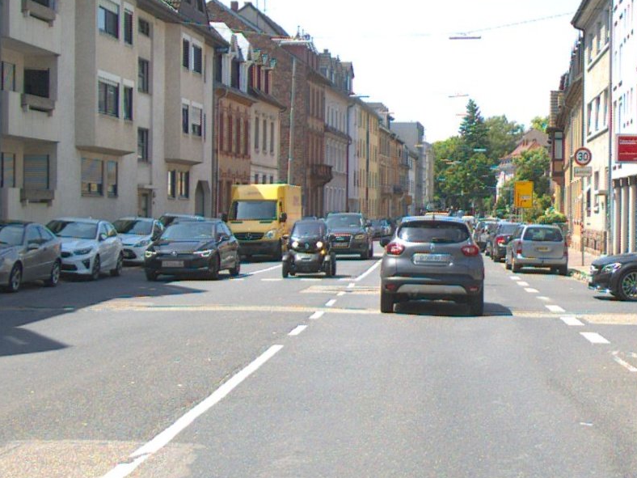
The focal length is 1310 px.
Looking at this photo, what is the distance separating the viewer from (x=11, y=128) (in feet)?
131

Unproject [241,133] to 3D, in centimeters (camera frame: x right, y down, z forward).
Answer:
(-426, -559, 7382)

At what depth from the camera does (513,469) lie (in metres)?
8.02

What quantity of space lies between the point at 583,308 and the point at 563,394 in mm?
11558

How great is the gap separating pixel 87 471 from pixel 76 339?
8.86 metres

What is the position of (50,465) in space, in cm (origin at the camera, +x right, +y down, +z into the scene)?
(-159, 129, 803)

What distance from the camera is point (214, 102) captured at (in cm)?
6716

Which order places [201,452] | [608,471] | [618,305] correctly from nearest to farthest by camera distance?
[608,471] → [201,452] → [618,305]

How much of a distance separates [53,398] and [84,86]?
36848 mm

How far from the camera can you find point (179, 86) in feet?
192

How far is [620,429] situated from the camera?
378 inches

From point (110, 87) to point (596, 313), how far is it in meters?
31.5

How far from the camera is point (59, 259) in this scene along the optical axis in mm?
30915

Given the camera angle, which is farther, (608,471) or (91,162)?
(91,162)

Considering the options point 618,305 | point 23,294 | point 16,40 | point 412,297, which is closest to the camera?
point 412,297

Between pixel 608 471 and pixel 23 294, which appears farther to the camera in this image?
pixel 23 294

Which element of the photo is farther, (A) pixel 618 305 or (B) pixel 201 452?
(A) pixel 618 305

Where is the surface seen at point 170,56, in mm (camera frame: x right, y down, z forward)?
(-6445, -7662, 58202)

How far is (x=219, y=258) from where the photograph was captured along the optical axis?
109 feet

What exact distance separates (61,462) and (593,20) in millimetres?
49364

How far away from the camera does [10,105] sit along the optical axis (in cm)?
4003

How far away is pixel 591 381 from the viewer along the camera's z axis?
12.2 meters

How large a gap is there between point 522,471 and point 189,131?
174 ft
